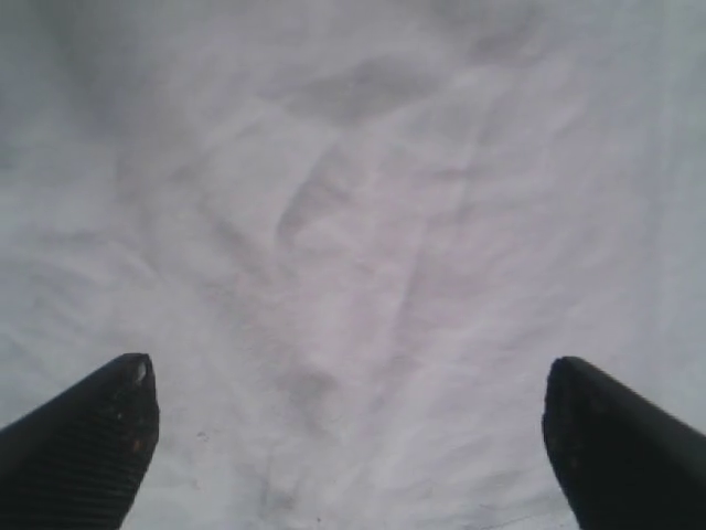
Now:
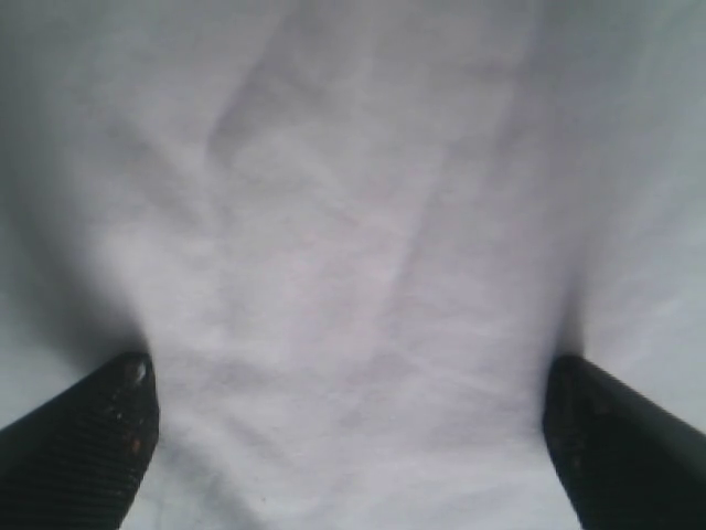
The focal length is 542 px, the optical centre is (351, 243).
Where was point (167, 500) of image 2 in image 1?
[250, 478]
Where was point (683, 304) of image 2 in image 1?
[587, 309]
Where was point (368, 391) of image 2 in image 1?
[388, 385]
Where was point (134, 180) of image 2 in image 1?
[228, 257]
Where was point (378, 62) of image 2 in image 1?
[382, 173]
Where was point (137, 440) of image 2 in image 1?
on the gripper
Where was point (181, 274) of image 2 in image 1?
[259, 316]
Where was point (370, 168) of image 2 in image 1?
[380, 238]
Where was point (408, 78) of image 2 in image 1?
[402, 182]
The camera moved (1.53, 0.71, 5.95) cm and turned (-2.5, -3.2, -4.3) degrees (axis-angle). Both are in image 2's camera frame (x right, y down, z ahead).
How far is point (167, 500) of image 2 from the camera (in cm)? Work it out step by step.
In image 1: (250, 478)
Lens distortion: small
Corrected for the turn = (250, 478) rotated by (2.5, 3.2, 4.3) degrees = (267, 442)
Disparity in x = 267 - 167 = 100 px
Pixels from centre = 267 - 351 = -84 px
Depth = (focal length × move right - pixels from centre × move ahead) / disparity = (542 × 1.53 - (-84) × 5.95) / 100 = (829.26 - (-499.8)) / 100 = 1329.06 / 100 = 13.3 cm
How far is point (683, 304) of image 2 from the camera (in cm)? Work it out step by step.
In image 1: (587, 309)
Lens distortion: small
Corrected for the turn = (587, 309) rotated by (2.5, 3.2, 4.3) degrees = (618, 306)
Disparity in x = 618 - 683 = -65 px
Pixels from centre = 618 - 351 = 267 px
Depth = (focal length × move right - pixels from centre × move ahead) / disparity = (542 × 1.53 - 267 × 5.95) / (-65) = (829.26 - 1588.65) / (-65) = -759.39 / (-65) = 11.7 cm
